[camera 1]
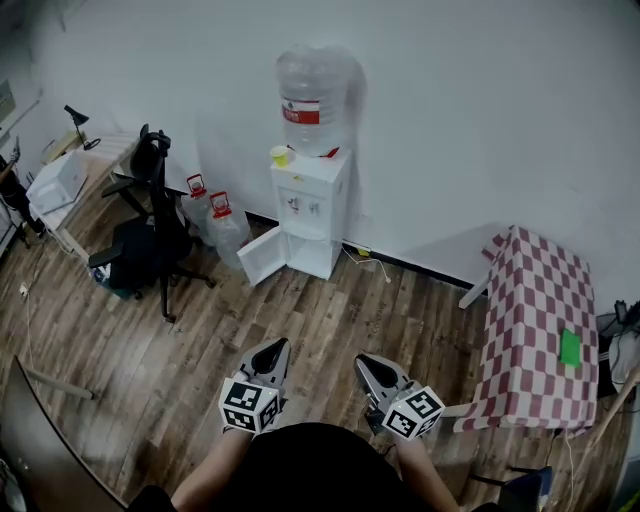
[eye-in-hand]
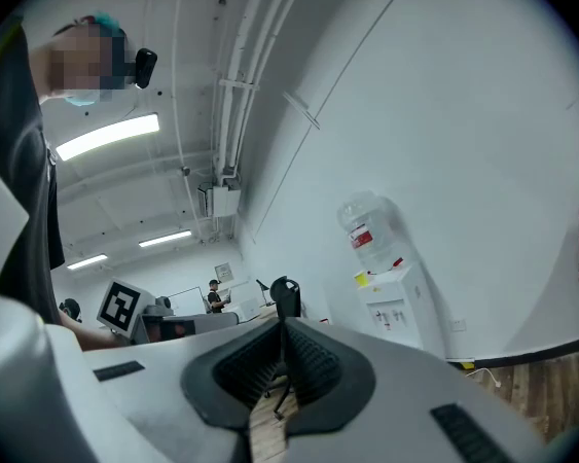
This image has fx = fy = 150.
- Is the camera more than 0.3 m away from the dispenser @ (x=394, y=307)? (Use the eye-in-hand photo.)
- yes
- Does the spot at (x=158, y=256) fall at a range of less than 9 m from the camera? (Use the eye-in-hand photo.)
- yes
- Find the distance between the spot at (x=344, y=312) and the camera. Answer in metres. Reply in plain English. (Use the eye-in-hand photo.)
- The spot at (x=344, y=312) appears at a camera distance of 1.4 m.
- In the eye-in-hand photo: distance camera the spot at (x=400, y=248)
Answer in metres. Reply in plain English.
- The spot at (x=400, y=248) lies at roughly 0.8 m from the camera.
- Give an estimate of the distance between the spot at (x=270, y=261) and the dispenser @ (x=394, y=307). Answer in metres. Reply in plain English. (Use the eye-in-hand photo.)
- The estimated distance from the dispenser @ (x=394, y=307) to the spot at (x=270, y=261) is 2.3 m.
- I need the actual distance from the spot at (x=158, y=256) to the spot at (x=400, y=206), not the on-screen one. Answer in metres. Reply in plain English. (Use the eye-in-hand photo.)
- In the real scene, the spot at (x=158, y=256) and the spot at (x=400, y=206) are separated by 5.4 m, point to point.
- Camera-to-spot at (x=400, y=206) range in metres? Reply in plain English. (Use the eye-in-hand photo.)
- Measured from the camera, the spot at (x=400, y=206) is 0.8 m away.
